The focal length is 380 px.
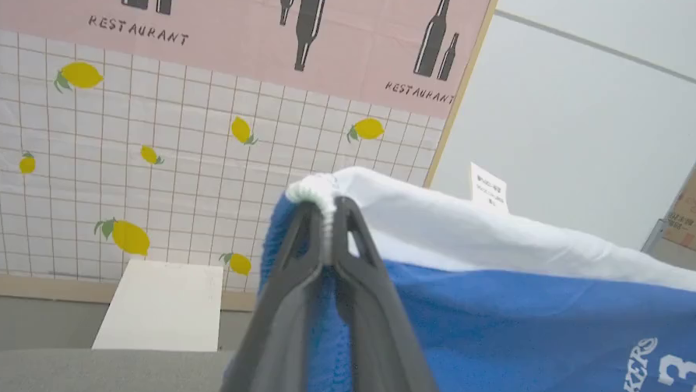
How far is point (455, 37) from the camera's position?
2.724 feet

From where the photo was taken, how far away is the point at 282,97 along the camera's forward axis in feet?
2.559

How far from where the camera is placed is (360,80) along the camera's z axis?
2.660 feet

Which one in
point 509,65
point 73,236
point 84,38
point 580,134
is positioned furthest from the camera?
point 580,134

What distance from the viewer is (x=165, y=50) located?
674 mm

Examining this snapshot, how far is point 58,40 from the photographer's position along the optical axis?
61.5 centimetres

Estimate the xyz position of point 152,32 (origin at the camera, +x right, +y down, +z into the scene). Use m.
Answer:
(-0.360, -0.304, 0.655)

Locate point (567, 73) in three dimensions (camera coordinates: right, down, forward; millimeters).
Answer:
(653, -367, 1163)

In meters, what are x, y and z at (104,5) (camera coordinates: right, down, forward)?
(-0.430, -0.338, 0.613)

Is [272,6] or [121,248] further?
[121,248]

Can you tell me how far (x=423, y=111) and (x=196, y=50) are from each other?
51.0 centimetres

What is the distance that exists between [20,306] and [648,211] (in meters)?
2.068

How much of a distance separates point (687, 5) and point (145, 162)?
5.260 ft

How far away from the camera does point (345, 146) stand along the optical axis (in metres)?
0.869

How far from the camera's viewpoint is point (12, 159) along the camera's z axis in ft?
2.238

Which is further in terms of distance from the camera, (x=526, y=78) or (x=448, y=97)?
(x=526, y=78)

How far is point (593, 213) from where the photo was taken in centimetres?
145.4

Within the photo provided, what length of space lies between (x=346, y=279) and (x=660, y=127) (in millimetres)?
1692

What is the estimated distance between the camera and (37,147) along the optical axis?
2.252 feet

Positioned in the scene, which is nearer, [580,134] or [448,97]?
[448,97]

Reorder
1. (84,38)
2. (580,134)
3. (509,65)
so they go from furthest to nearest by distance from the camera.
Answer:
(580,134), (509,65), (84,38)

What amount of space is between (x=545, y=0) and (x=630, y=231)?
1017mm

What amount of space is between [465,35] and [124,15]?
688 mm
